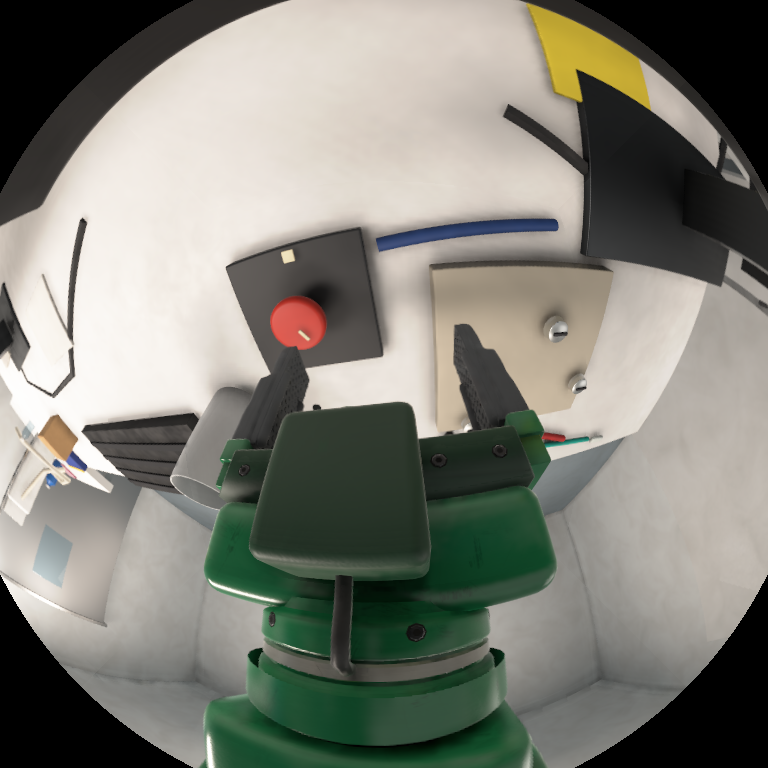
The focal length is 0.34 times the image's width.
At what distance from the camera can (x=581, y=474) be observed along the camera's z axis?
7.396ft

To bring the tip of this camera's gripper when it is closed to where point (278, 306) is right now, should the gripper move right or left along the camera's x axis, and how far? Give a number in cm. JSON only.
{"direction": "left", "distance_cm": 7.5}

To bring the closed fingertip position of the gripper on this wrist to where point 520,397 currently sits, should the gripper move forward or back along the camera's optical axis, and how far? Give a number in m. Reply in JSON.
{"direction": "back", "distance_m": 0.064}

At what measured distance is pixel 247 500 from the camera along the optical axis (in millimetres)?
64

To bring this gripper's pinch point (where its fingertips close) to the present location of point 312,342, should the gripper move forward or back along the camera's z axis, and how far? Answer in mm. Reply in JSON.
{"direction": "forward", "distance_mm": 41}

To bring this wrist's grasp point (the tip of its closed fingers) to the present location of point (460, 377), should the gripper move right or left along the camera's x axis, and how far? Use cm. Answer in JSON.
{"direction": "right", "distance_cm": 4.9}

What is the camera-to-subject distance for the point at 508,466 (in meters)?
0.06

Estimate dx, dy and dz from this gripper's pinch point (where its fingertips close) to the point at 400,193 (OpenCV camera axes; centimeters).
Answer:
(1.7, -12.7, 0.3)

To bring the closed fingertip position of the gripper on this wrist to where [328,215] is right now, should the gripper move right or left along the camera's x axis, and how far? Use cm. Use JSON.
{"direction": "left", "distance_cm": 3.9}

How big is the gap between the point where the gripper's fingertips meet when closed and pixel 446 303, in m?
0.09

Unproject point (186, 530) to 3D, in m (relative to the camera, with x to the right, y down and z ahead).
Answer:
(-3.205, 2.377, 2.841)

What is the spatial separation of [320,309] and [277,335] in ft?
0.14

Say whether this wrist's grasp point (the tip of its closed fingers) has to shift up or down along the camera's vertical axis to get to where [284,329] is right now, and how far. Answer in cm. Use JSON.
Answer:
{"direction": "up", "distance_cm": 2.4}

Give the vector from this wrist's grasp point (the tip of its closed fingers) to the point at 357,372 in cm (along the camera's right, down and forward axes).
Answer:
(-2.3, 0.7, 11.4)

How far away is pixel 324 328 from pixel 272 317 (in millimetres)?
42

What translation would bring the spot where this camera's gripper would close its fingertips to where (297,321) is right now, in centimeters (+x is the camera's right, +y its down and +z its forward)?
(-6.1, -2.9, 2.8)

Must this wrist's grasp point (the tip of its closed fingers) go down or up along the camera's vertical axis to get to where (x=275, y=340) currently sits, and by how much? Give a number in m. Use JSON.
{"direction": "up", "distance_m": 0.022}

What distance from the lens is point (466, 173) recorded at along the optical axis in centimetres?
14.7

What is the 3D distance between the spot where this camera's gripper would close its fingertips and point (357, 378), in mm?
123

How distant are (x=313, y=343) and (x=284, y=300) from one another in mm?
42
